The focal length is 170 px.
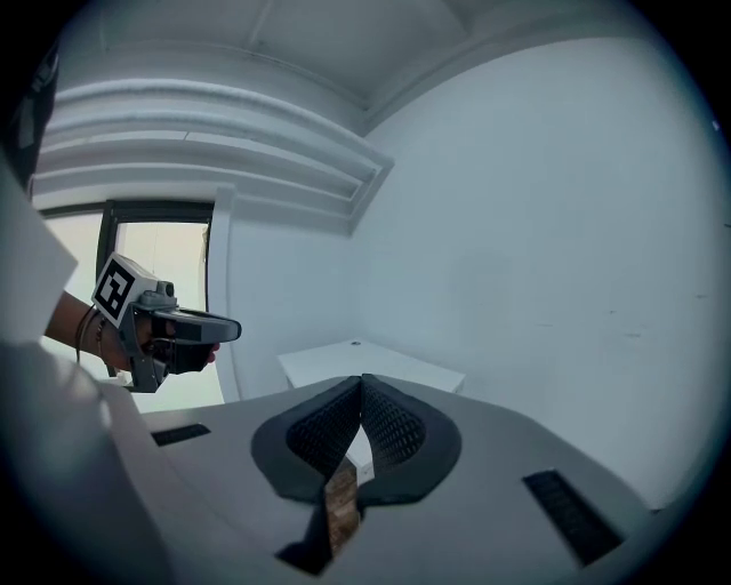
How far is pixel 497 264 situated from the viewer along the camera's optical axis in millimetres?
645

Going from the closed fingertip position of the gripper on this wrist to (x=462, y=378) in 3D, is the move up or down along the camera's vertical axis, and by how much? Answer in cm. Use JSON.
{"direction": "down", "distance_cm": 34.0}

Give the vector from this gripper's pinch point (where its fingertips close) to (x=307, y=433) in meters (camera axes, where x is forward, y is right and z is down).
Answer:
(-0.050, -0.016, 0.006)

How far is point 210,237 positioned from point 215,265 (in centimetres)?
18.1

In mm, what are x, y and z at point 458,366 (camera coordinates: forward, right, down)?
(772, 474, 393)

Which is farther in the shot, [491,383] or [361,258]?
[361,258]

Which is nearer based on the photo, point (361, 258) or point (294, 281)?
point (294, 281)

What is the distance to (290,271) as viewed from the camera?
1175mm

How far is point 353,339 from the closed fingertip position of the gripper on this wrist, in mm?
1201

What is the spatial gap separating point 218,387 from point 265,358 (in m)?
0.376

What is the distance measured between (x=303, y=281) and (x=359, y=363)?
719 millimetres

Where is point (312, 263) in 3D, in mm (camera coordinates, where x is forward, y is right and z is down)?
(1275, -402, -195)

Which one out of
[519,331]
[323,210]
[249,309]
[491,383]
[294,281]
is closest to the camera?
[519,331]

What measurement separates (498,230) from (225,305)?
59.22 inches

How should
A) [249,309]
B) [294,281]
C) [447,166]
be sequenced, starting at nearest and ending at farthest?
[447,166], [249,309], [294,281]

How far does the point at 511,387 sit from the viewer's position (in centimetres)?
56.6

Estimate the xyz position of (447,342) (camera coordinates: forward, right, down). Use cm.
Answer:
(83.1, 42.8, 27.8)

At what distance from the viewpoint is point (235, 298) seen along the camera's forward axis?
94.8 cm

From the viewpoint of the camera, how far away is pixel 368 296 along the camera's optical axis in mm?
1303

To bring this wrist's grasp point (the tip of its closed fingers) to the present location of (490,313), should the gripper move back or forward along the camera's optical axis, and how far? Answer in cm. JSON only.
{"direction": "forward", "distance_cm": 56.3}

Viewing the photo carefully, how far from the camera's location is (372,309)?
126.7cm

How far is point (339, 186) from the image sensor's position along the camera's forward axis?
1395 millimetres

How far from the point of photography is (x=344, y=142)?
33.64 inches

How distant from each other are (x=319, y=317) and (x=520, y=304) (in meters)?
1.243

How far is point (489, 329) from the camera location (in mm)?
670

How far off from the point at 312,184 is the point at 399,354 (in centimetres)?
142.9
